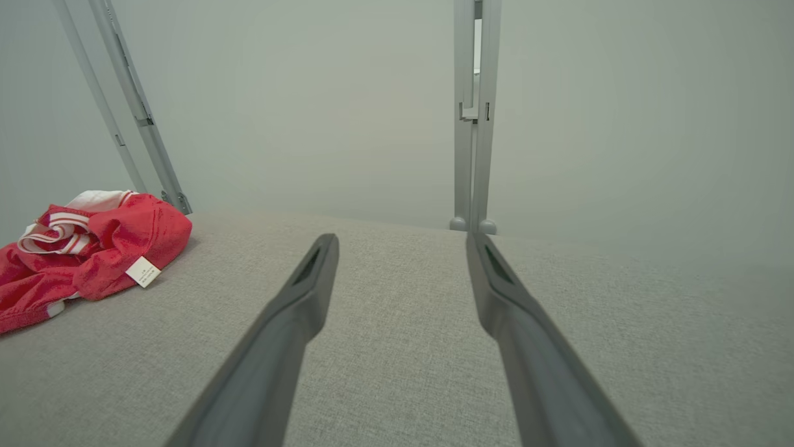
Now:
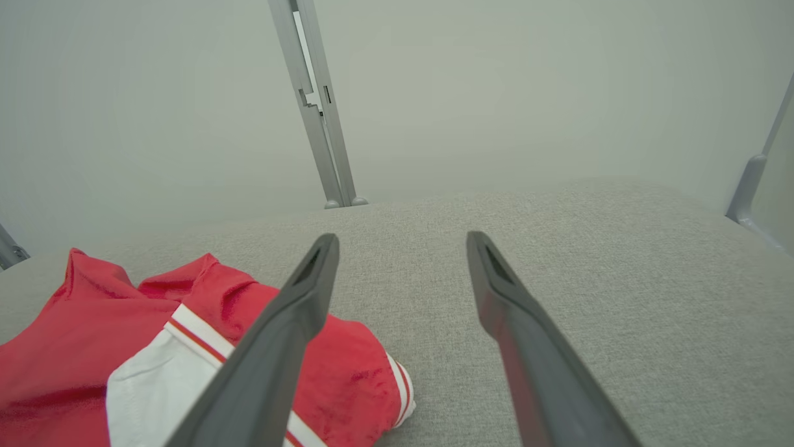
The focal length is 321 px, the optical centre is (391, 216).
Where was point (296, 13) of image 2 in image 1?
[478, 21]
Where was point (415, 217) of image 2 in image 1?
[589, 275]
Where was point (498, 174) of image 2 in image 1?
[666, 233]
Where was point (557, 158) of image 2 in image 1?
[751, 231]
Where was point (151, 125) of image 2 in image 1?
[313, 113]
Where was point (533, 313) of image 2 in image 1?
on the gripper
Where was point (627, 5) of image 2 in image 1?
out of view
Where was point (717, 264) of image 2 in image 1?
out of view
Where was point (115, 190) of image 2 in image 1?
[268, 163]
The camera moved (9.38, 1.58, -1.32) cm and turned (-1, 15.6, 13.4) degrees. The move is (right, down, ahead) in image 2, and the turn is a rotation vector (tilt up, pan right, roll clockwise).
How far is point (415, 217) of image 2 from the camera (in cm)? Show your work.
In image 1: (589, 275)
Lens distortion: small
Without the rotation = (589, 275) rotated by (1, -15.6, -13.4) degrees = (490, 230)
Disparity in x = 490 − 415 = 75 px
Pixels from centre = 490 − 391 = 99 px
Depth = (focal length × move right − pixels from centre × move ahead) / disparity = (321 × 9.38 − 99 × (-1.32)) / 75 = (3010.98 − (-130.68)) / 75 = 3141.66 / 75 = 41.9 cm
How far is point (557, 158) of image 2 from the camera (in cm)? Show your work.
In image 1: (751, 231)
Lens distortion: too large to triangulate
Estimated depth ≈ 71.6 cm
